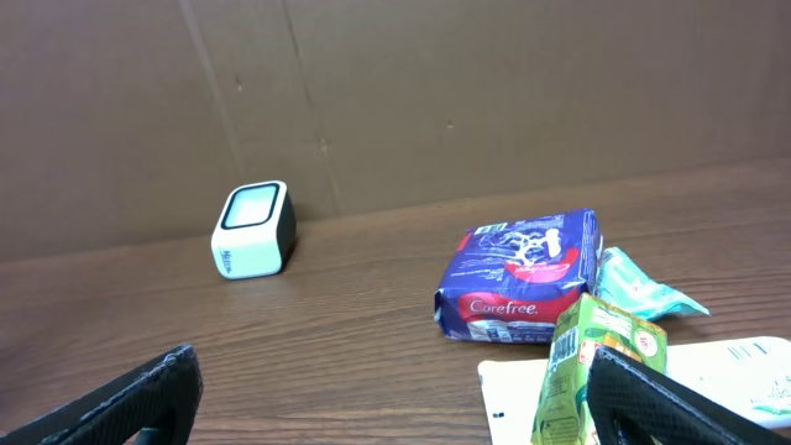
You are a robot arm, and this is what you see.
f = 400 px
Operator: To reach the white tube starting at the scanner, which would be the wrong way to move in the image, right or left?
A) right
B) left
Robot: B) left
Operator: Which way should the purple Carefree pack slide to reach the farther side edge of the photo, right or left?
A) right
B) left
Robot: B) left
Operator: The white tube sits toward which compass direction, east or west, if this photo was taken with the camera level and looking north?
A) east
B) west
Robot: A) east
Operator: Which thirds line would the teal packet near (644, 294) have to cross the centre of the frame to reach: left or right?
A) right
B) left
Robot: B) left
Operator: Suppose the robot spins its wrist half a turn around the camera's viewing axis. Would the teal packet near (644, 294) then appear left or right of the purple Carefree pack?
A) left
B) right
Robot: A) left
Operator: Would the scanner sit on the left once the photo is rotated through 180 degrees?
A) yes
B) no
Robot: B) no
